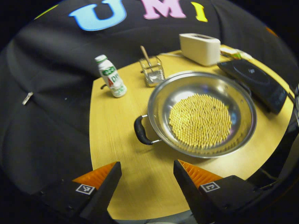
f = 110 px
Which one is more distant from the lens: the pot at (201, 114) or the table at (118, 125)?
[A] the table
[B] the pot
A
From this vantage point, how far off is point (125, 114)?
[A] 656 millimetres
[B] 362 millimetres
B
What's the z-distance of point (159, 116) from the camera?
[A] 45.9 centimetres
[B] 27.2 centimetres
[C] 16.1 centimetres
B
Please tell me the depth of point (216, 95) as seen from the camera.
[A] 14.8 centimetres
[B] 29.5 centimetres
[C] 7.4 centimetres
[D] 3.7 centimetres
B
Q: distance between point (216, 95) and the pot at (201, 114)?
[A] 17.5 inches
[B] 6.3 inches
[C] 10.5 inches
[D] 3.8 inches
D
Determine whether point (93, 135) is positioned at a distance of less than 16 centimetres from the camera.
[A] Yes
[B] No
B
